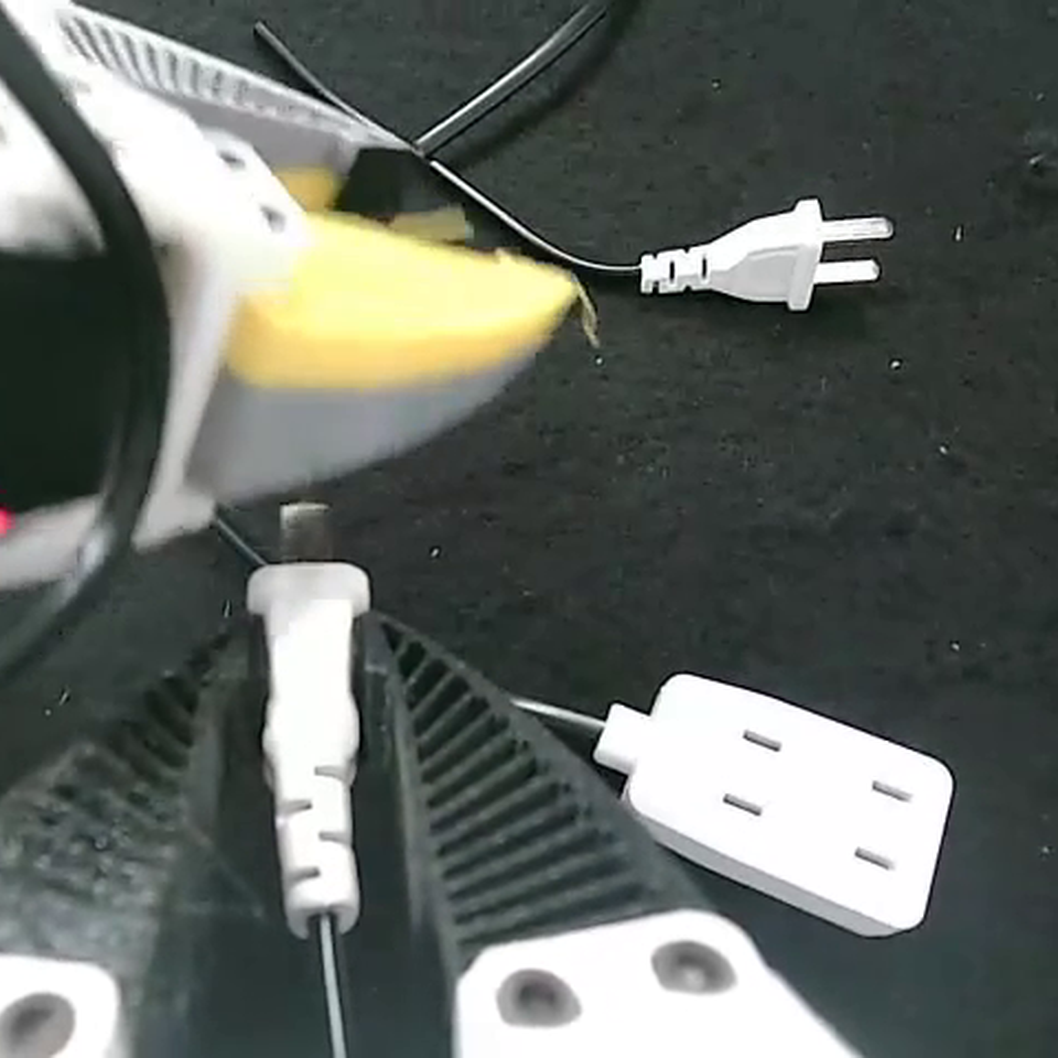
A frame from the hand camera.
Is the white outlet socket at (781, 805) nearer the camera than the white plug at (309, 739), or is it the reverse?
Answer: the white plug
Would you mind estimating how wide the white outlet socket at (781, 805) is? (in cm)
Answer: 3.2cm
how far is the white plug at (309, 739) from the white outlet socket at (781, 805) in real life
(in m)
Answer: 0.094m
